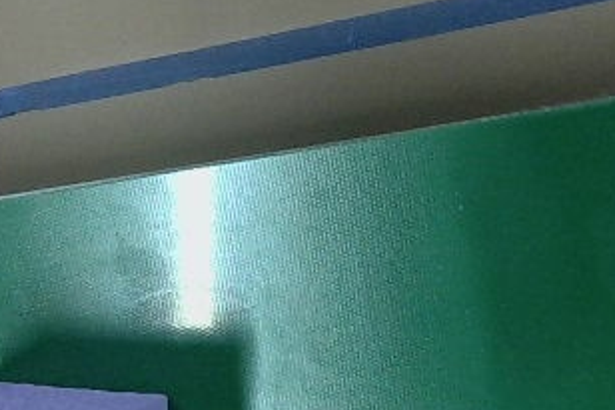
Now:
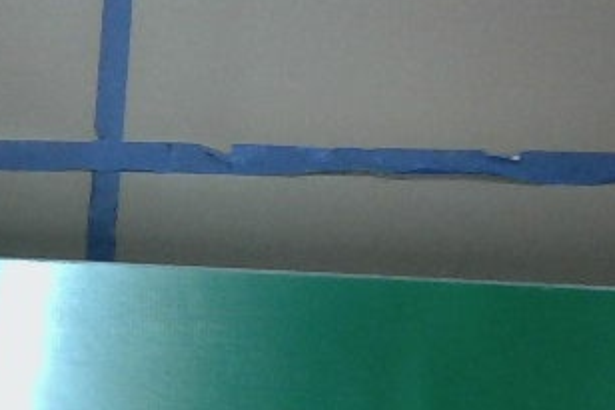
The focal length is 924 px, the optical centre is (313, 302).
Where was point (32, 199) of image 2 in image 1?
[604, 33]
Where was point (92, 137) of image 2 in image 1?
out of view
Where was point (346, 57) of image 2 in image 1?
out of view
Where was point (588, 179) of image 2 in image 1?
out of view
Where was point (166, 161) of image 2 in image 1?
out of view
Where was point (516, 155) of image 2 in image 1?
out of view
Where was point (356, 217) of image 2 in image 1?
out of view
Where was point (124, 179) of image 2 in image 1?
out of view
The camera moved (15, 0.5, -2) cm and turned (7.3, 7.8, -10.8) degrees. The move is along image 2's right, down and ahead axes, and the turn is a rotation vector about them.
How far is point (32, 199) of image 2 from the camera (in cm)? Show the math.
In image 1: (604, 33)
Lens distortion: small
Corrected for the turn = (604, 33) rotated by (-7.3, -7.8, 10.8) degrees = (497, 207)
Disparity in x = 497 - 32 = 465 px
Pixels from centre = 497 - 313 = 184 px
Depth = (focal length * move right - pixels from centre * move ahead) / disparity = (924 * 15 - 184 * (-2)) / 465 = (13860 - (-368)) / 465 = 14228 / 465 = 30.6 cm
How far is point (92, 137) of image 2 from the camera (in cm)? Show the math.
In image 1: out of view, so can't triangulate
Depth by eye: about 30.4 cm
